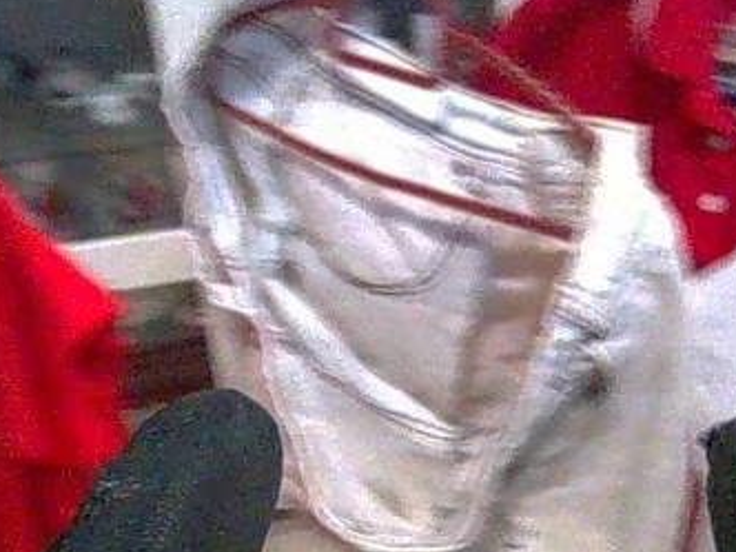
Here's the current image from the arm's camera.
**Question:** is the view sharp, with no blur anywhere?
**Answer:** no, it's blurry

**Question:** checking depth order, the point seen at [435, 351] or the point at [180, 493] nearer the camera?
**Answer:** The point at [180, 493]

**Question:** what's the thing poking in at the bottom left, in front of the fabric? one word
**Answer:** finger

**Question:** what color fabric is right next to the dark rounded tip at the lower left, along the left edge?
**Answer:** red fabric

